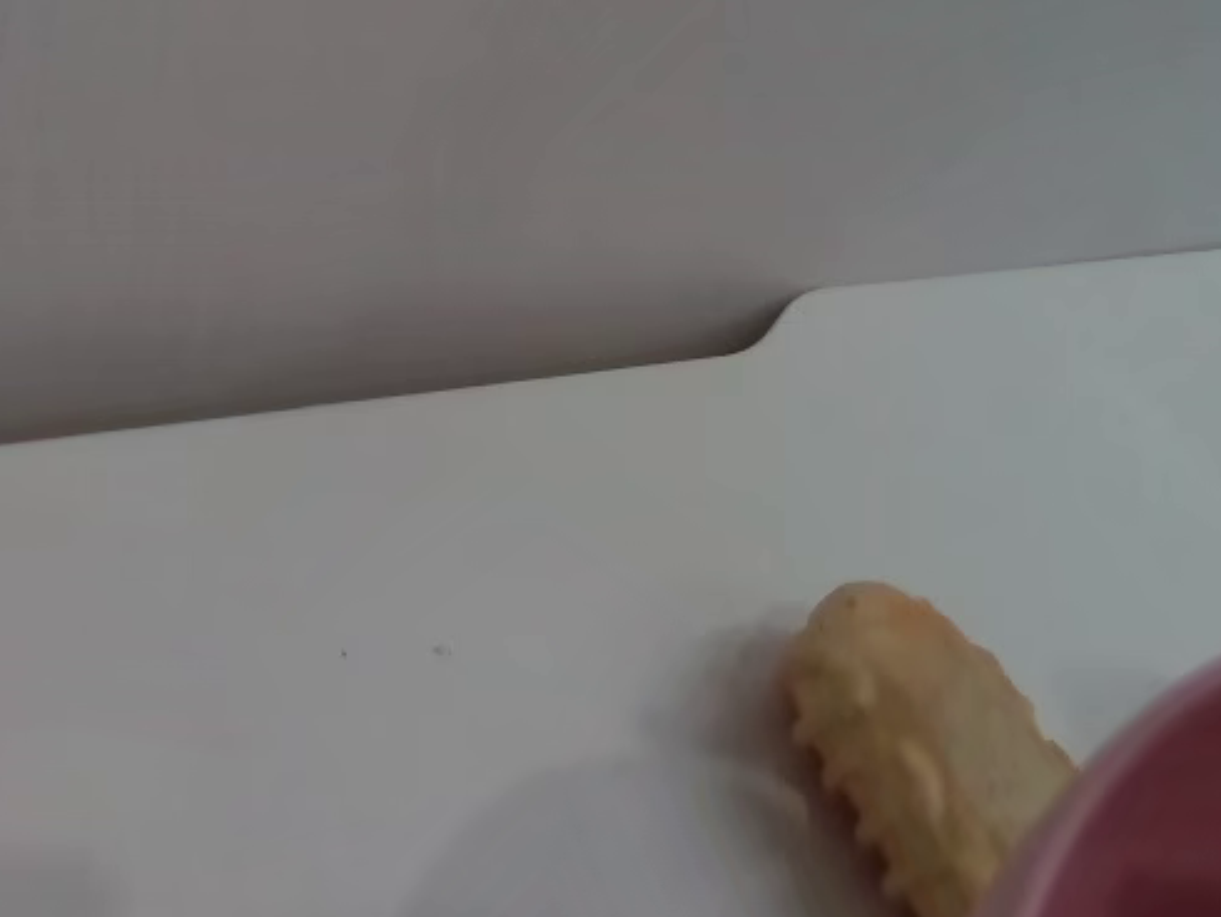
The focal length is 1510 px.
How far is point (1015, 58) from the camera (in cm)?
47.4
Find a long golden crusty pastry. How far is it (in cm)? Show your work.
Location: (923, 731)
Endpoints: (843, 806), (1023, 694)
Size in the image = sqrt((1023 - 843)**2 + (806 - 694)**2) = 212 px
Physical size ~ 5.4 cm
Distance from the camera = focal length * physical size / size in the image = 1510 * 5.4 / 212 = 38.5 cm
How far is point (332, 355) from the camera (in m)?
0.441
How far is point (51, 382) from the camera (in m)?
0.397
